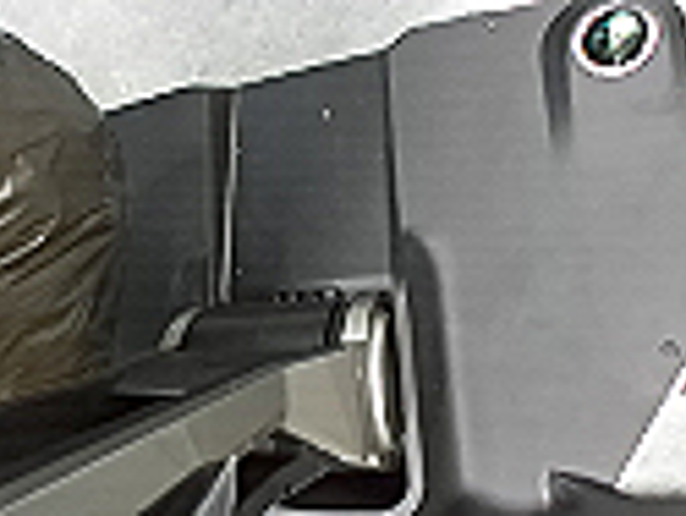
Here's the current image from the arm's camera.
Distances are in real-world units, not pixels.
line length point (381, 430) to point (282, 118) - 13.3 inches
point (282, 118) observed depth - 20.7 inches
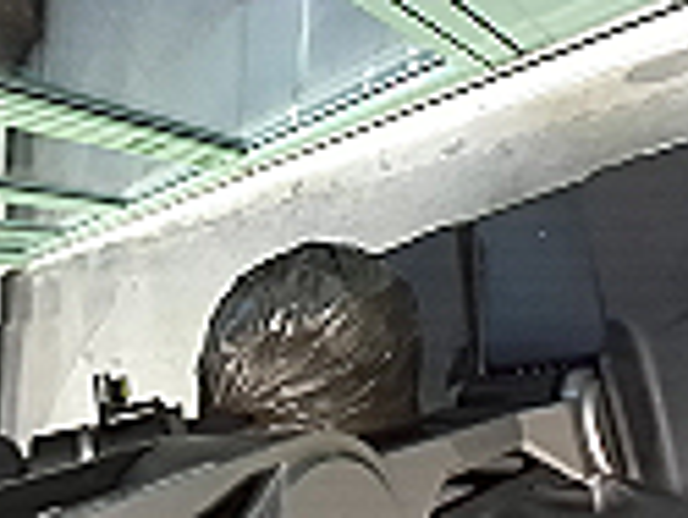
line length point (57, 135) to point (564, 107) - 49.2 inches
point (393, 405) observed depth - 19.9 inches
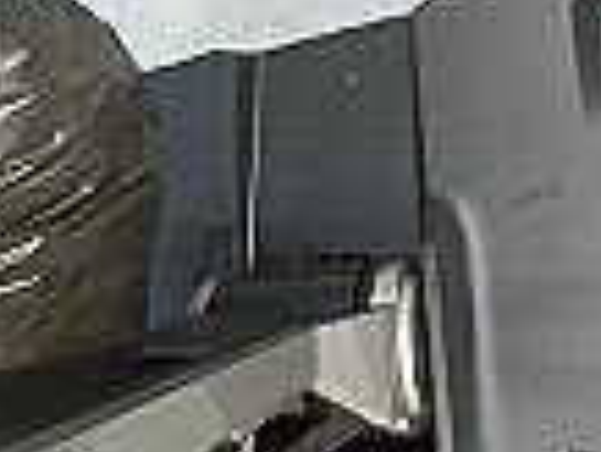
line length point (173, 118) to point (592, 443) - 19.3 inches
point (548, 239) observed depth - 15.1 inches
